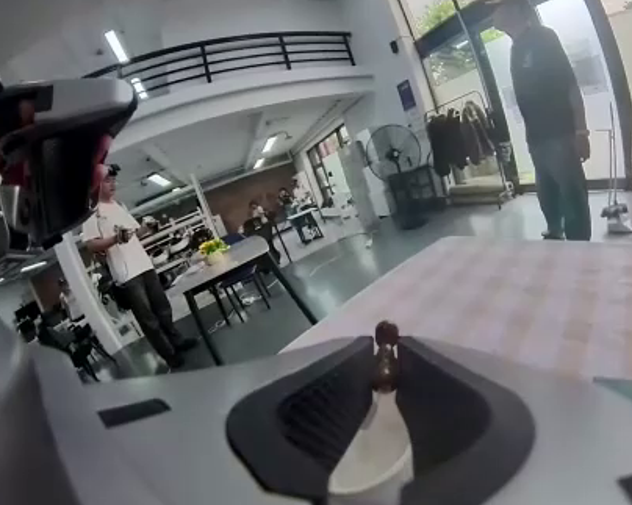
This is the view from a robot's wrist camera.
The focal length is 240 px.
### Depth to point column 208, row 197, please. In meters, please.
About 7.08 m

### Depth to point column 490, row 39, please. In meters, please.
About 1.67 m

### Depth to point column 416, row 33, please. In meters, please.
About 2.52 m

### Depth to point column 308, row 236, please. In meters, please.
About 6.18 m

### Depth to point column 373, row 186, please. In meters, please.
About 4.31 m

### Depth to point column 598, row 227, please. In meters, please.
About 1.03 m

